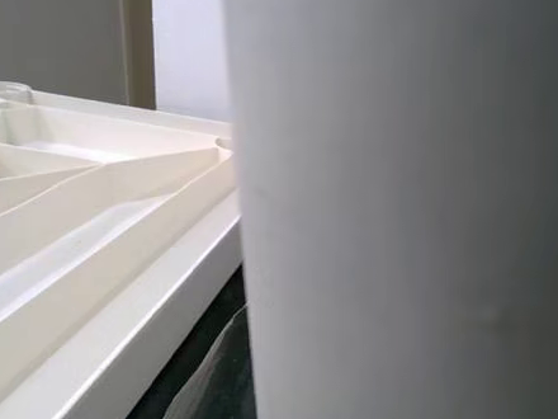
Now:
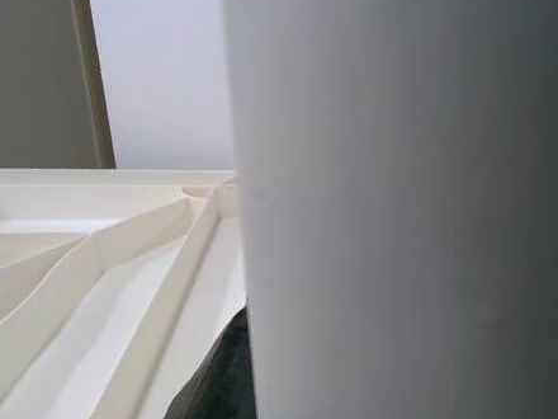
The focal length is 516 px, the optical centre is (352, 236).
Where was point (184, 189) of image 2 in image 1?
[217, 140]
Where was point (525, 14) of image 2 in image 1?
out of view
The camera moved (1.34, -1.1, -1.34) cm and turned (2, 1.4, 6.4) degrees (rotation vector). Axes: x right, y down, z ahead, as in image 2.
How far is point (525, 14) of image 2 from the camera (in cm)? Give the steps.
Match in image 1: out of view, so can't triangulate
Estimated depth: about 4.2 cm
